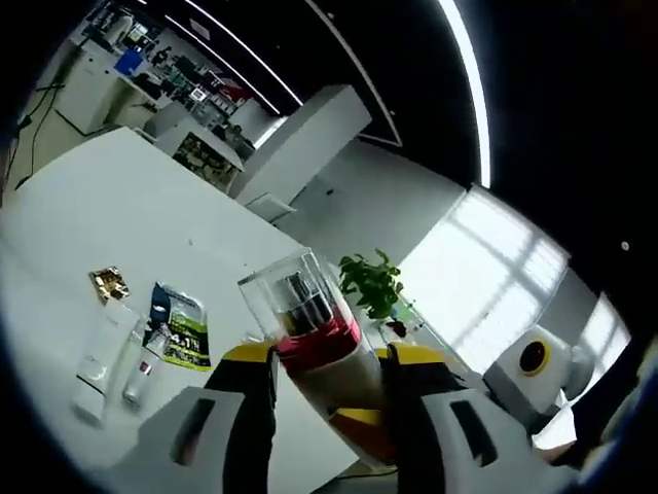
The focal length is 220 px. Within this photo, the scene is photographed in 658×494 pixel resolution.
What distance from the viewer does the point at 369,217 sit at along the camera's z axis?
311.1 cm

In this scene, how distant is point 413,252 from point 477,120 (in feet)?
5.679

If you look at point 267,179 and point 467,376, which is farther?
point 267,179

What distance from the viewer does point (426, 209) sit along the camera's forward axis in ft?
8.925

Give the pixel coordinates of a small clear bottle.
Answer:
(142, 360)

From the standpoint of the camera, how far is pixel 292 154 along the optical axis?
2742 millimetres

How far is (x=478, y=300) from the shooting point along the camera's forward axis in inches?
77.99

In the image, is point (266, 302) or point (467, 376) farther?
point (467, 376)

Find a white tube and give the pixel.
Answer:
(101, 352)

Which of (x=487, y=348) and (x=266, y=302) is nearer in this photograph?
(x=266, y=302)

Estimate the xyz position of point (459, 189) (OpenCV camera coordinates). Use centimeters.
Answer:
(172.3, -77.5, 256.8)

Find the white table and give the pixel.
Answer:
[93, 216]

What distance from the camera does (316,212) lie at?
3.681 metres

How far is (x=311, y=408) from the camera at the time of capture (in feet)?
1.144

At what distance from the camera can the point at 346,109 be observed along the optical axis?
2.681 meters

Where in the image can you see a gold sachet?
[103, 281]

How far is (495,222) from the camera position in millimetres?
2164

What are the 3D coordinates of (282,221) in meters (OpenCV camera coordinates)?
(-0.983, -0.465, 4.043)

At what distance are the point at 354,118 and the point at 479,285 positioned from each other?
9.239ft

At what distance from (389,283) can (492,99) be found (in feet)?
6.608

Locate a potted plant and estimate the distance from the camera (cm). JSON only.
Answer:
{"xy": [368, 283], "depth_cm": 100.9}

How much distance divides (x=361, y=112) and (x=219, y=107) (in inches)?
186.93
